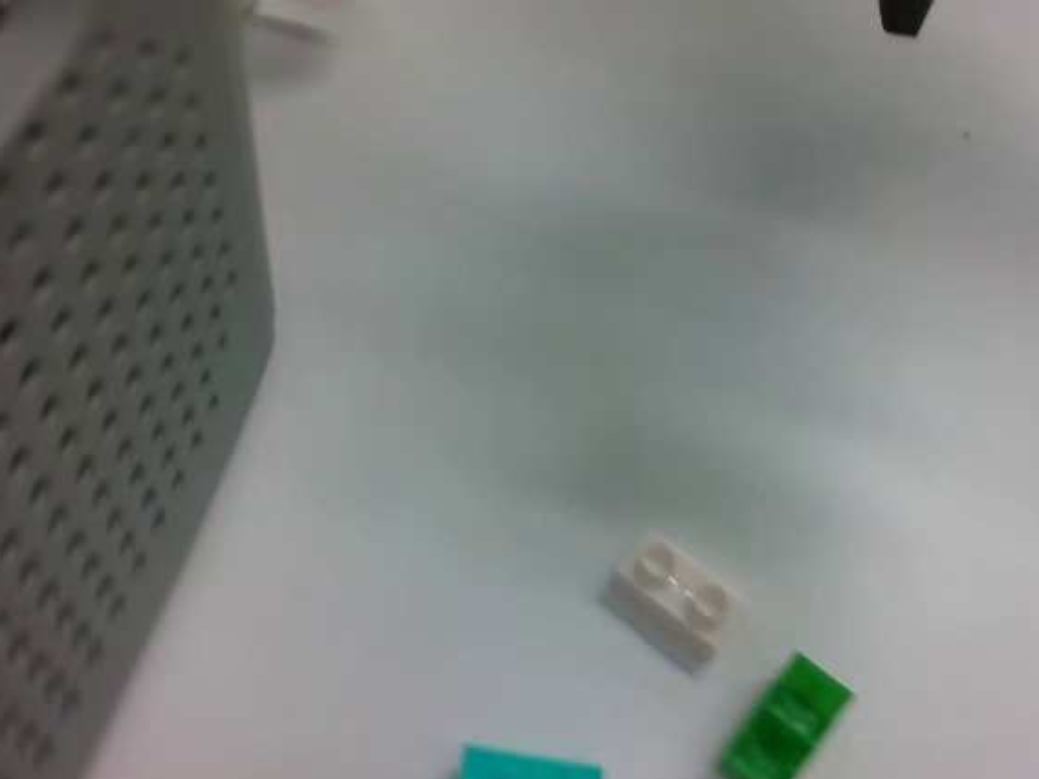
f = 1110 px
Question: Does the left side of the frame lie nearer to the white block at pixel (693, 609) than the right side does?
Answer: no

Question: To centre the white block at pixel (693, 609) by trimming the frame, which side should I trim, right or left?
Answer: left

